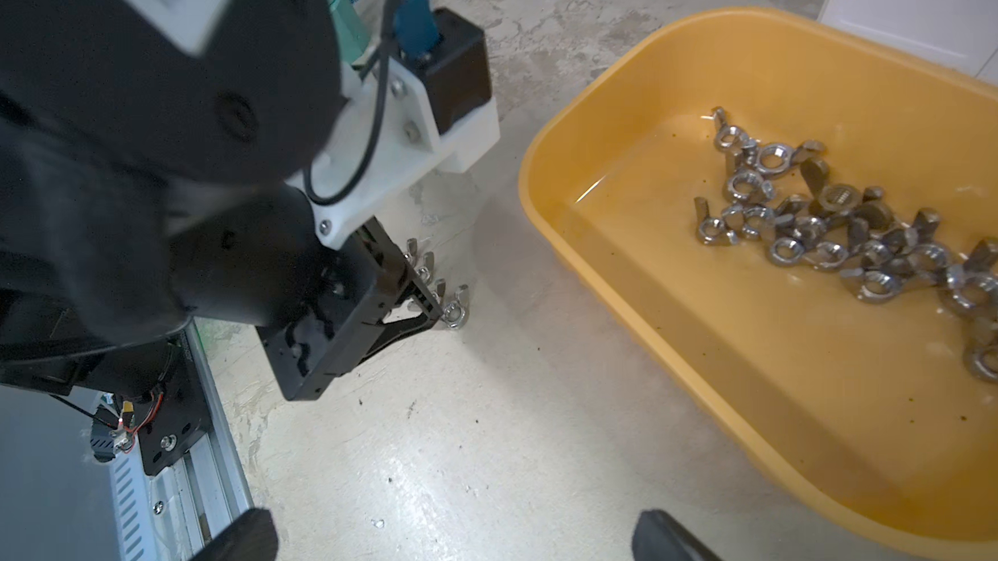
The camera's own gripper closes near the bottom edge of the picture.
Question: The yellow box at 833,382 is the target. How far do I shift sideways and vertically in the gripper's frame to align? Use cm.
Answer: right by 19.2 / down by 2.7

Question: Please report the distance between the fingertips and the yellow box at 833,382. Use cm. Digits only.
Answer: 21.7

